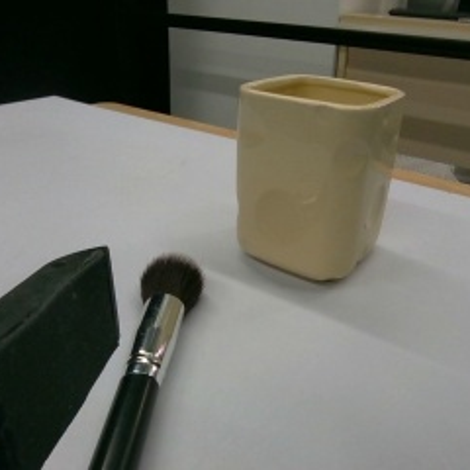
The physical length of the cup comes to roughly 0.132 m.
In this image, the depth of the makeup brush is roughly 0.222 m.
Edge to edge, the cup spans 0.093 m.
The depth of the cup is 0.212 m.
